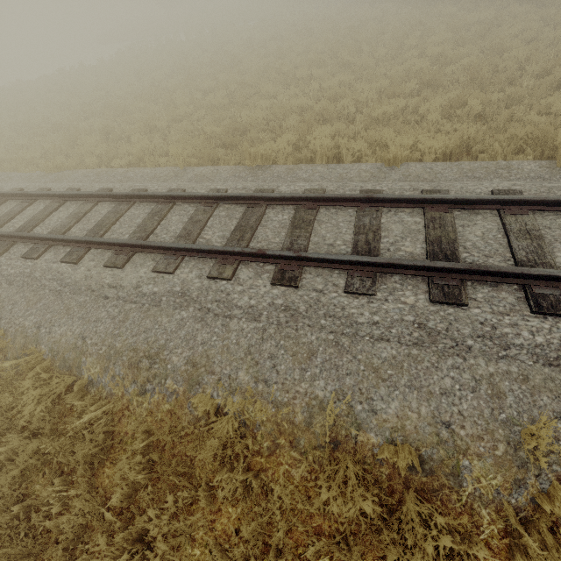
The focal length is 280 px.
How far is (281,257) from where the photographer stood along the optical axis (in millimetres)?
4371

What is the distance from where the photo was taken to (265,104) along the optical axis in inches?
413

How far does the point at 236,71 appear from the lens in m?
13.6

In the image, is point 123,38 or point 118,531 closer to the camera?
point 118,531

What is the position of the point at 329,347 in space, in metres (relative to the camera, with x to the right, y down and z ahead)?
(0.62, 0.86, 3.58)

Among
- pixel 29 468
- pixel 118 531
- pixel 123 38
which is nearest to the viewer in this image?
pixel 118 531

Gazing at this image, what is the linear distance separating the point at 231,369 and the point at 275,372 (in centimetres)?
58

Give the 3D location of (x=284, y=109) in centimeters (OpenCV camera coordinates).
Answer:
(13, -563, 922)

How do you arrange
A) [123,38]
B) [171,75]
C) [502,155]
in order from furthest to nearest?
[123,38] → [171,75] → [502,155]

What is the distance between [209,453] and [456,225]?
15.2ft

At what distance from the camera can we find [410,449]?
2844mm

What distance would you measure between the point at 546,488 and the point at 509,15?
2038 cm

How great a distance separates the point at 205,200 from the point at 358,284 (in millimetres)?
3787

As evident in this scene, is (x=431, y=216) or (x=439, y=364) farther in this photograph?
(x=431, y=216)

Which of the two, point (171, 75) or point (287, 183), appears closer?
point (287, 183)

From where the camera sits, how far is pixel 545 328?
3.17 metres

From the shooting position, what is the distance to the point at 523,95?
7715 mm

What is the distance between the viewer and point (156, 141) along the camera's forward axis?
10.0m

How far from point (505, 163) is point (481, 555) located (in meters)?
6.23

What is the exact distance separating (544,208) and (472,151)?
10.1ft

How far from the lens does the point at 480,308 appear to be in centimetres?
344

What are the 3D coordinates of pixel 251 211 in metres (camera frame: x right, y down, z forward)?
(-0.57, -1.34, 5.45)
